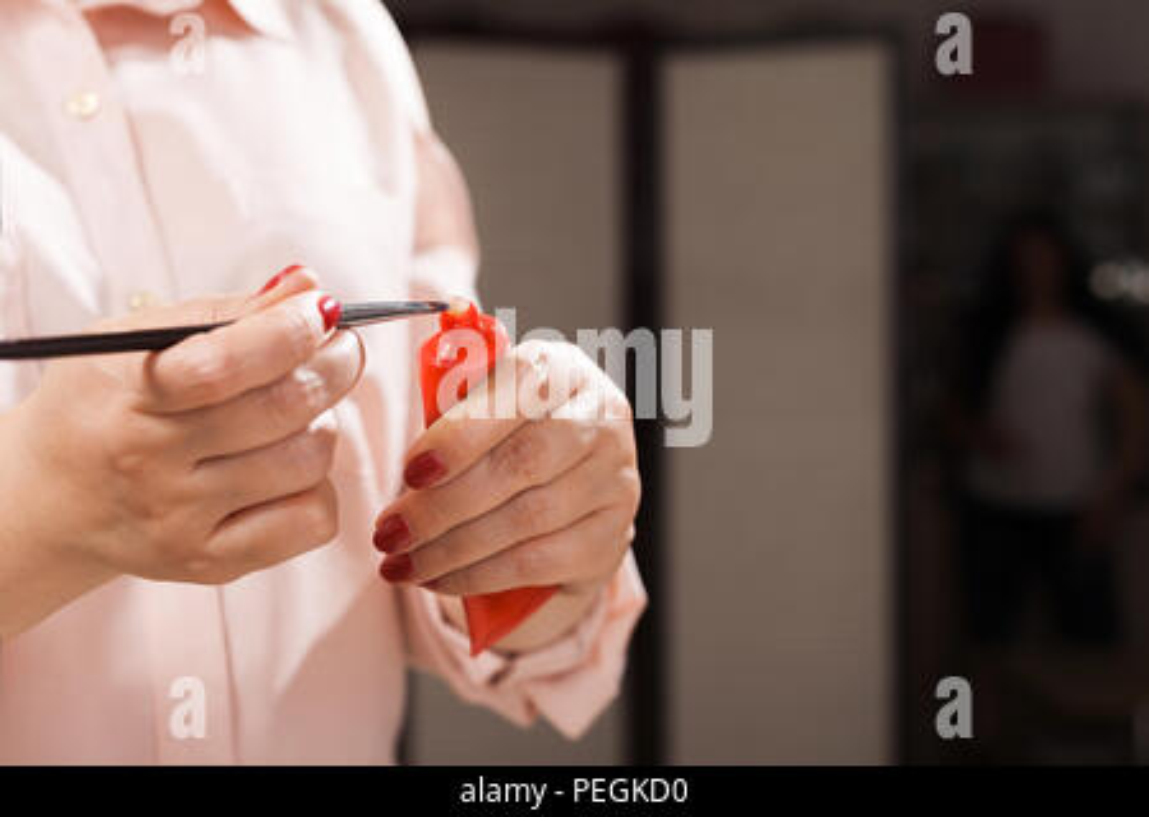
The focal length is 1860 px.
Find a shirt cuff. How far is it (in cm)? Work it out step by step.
Pixel: (557, 662)
Opposite edges: (468, 685), (629, 639)
Apparent span = √((629 - 468)² + (685 - 639)²) = 167 px
True span ≈ 8.9 cm
Distance = focal length × true span / apparent span = 1860 × 8.9 / 167 = 99.1 cm
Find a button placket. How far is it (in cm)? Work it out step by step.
Pixel: (134, 292)
Opposite edges: (67, 11), (210, 762)
Apparent span = √((210 - 67)² + (762 - 11)²) = 764 px
True span ≈ 34.1 cm
Distance = focal length × true span / apparent span = 1860 × 34.1 / 764 = 83.0 cm
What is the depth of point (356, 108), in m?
0.899
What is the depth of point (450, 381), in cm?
79.0
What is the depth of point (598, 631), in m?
0.978
